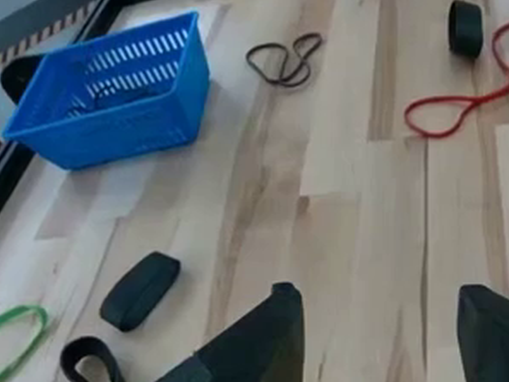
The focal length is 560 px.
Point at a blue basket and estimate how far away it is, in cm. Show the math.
Position in the image: (112, 127)
Edges: (9, 122), (208, 72)
Apparent span = √((208 − 9)² + (122 − 72)²) = 205 px
Real span ≈ 16.2 cm
Distance from the camera = focal length × real span / apparent span = 560 × 16.2 / 205 = 44.3 cm
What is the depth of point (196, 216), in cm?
39.5
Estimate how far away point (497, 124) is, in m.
0.366
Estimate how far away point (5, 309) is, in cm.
39.1
